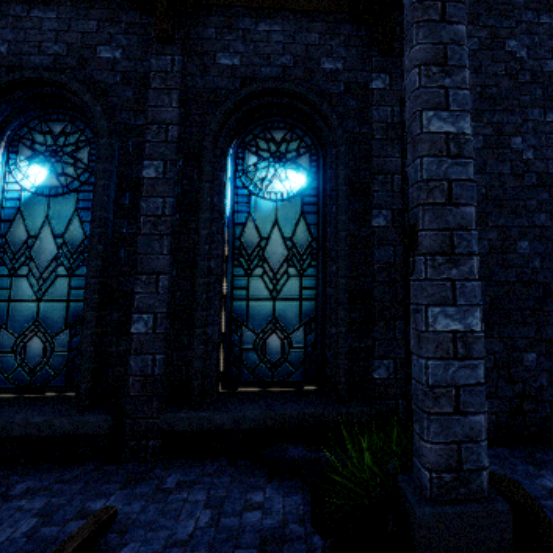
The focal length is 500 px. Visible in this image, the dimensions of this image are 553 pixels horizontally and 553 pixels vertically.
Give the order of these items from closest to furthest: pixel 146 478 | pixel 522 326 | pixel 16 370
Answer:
1. pixel 146 478
2. pixel 522 326
3. pixel 16 370

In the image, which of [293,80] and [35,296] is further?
[35,296]

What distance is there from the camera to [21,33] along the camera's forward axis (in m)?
6.79

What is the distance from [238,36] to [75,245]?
3.57 meters

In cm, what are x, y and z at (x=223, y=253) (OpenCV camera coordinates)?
(-68, -36, 697)

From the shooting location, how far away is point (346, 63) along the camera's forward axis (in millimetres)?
6660

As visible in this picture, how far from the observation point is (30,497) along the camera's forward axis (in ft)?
18.8

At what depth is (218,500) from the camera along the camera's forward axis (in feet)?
17.6

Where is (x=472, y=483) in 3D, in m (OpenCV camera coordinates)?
(1.46, 1.49, 3.79)

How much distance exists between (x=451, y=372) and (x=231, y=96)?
4.73 metres

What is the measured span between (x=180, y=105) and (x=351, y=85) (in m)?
2.34

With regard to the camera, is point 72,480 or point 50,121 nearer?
point 72,480

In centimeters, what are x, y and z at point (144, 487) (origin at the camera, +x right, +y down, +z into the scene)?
(-129, 210, 581)

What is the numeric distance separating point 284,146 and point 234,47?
1.52 meters

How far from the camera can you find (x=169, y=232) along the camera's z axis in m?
6.63

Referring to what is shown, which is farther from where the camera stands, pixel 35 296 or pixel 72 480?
pixel 35 296

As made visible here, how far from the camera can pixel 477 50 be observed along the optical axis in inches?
260

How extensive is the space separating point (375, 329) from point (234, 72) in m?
3.95

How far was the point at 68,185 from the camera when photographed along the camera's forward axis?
7.14 metres

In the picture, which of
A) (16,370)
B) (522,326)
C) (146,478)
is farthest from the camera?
(16,370)

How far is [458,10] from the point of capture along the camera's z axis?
3839mm

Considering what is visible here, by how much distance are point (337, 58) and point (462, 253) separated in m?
4.11

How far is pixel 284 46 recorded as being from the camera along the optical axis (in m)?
6.69
